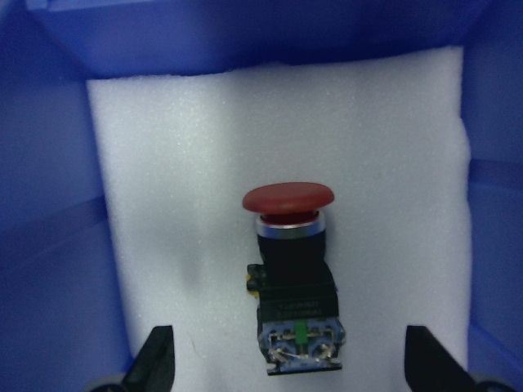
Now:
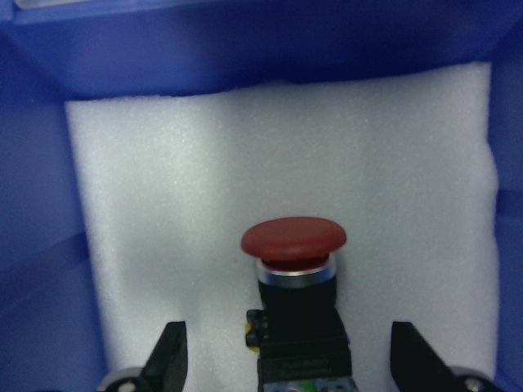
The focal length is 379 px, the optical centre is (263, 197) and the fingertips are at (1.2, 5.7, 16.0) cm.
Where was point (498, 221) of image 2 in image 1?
[470, 188]
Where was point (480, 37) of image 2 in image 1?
[452, 23]
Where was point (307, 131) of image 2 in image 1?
[301, 107]
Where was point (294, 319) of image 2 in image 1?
[288, 268]
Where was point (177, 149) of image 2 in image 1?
[186, 123]
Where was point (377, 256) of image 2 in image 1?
[363, 217]
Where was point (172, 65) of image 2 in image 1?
[181, 48]
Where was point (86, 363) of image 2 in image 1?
[104, 311]
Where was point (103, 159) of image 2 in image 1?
[120, 131]
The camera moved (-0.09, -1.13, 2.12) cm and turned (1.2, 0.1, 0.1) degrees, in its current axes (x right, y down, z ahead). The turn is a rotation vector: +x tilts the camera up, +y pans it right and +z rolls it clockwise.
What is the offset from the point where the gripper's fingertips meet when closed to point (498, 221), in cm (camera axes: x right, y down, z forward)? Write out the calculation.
Same point in image 1: (470, 188)
Lens distortion: small
Corrected for the turn = (470, 188) rotated by (-1.2, -0.1, -0.1) degrees = (469, 196)
Disparity in x = 469 - 498 = -29 px
Pixels from centre = 469 - 263 = 206 px
Depth = (focal length × move right - pixels from centre × move ahead) / disparity = (379 × (-0.09) - 206 × 2.12) / (-29) = (-34.11 - 436.72) / (-29) = -470.83 / (-29) = 16.2 cm
Right of the camera = (x - centre x) × depth / focal length = (498 - 263) × 16.2 / 379 = 10.0 cm
Down from the camera = (y - centre y) × depth / focal length = (221 - 197) × 16.2 / 379 = 1.0 cm
Offset = (right, down, depth) - fingertips = (10.0, 1.0, 16.2) - (1.2, 5.7, 16.0) = (8.8, -4.7, 0.2) cm
Between the fingers? no
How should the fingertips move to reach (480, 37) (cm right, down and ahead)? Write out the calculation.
Same point in image 1: (452, 23)
Lens distortion: small
Corrected for the turn = (452, 23) rotated by (-1.2, -0.1, -0.1) degrees = (449, 32)
Disparity in x = 449 - 480 = -31 px
Pixels from centre = 449 - 263 = 186 px
Depth = (focal length × move right - pixels from centre × move ahead) / disparity = (379 × (-0.09) - 186 × 2.12) / (-31) = (-34.11 - 394.32) / (-31) = -428.43 / (-31) = 13.8 cm
Right of the camera = (x - centre x) × depth / focal length = (480 - 263) × 13.8 / 379 = 7.9 cm
Down from the camera = (y - centre y) × depth / focal length = (37 - 197) × 13.8 / 379 = -5.8 cm
Offset = (right, down, depth) - fingertips = (7.9, -5.8, 13.8) - (1.2, 5.7, 16.0) = (6.7, -11.5, -2.2) cm
Between the fingers? no
